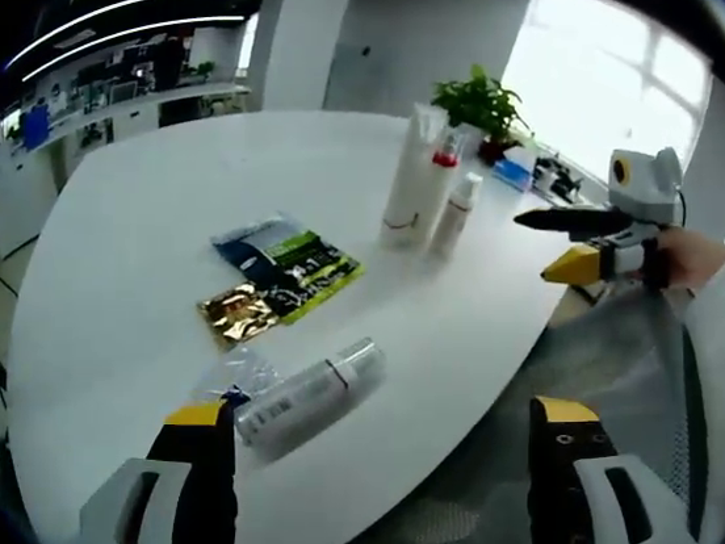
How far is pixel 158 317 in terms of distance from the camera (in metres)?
0.212

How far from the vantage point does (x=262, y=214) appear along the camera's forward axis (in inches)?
14.49

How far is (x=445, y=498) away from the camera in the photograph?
0.148 metres

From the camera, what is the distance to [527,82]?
5.177 ft

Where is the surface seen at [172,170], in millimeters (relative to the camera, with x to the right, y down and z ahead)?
(-389, -212, 444)

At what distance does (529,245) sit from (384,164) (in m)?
0.373

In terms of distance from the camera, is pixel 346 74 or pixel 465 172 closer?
pixel 465 172

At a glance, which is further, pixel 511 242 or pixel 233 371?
pixel 511 242

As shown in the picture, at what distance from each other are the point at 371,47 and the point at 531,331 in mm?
3382

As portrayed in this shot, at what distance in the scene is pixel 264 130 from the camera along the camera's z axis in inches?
28.36

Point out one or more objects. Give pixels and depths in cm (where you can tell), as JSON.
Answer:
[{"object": "red collar", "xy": [447, 159], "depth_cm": 31.4}, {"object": "slim white bottle", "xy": [456, 212], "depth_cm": 32.4}, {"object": "white table", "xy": [122, 225]}, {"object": "potted plant", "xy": [478, 100], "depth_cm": 84.0}, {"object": "clear-capped white bottle", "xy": [307, 396]}, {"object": "white tube", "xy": [413, 174], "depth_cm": 30.1}]

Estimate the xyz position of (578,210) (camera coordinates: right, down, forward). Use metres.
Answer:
(0.235, -0.071, 0.232)

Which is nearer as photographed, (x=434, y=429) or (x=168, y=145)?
(x=434, y=429)

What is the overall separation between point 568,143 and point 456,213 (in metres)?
2.165

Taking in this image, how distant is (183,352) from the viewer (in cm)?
19.5

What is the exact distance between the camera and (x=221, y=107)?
272.8 centimetres

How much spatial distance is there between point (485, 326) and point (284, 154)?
1.755 ft

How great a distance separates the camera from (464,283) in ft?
1.123
